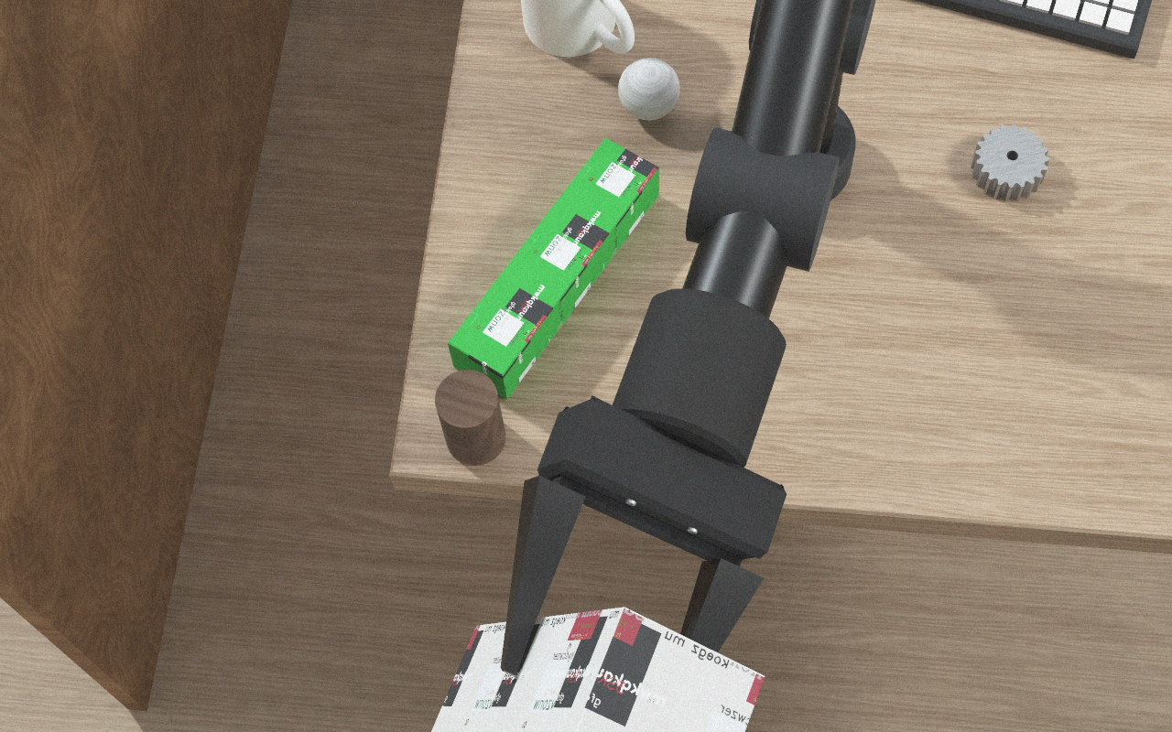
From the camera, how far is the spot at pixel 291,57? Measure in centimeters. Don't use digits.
two hundred seventeen centimetres
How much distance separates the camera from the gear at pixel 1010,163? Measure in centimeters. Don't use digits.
one hundred twenty centimetres
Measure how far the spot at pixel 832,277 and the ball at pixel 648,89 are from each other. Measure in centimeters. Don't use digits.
eighteen centimetres
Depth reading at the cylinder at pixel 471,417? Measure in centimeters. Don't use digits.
one hundred nine centimetres
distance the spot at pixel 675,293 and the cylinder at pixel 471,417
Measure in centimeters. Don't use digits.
twenty-six centimetres
